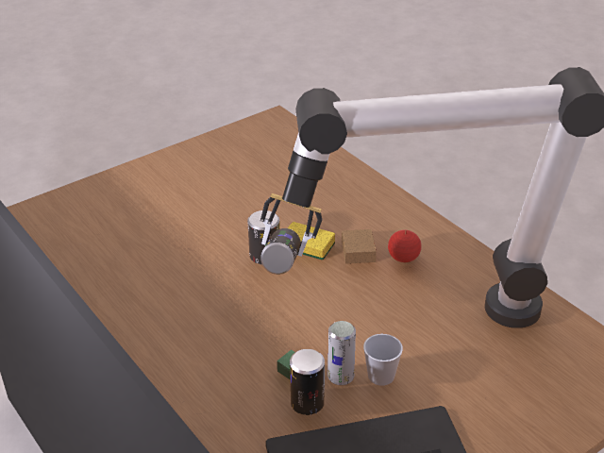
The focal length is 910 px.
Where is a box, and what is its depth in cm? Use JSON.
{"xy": [359, 246], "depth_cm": 212.1}
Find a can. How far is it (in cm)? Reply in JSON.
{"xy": [342, 352], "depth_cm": 175.9}
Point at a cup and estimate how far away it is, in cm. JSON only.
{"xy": [382, 358], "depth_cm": 184.7}
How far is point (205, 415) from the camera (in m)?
1.761
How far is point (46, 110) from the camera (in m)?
3.988
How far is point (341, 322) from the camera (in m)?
1.772
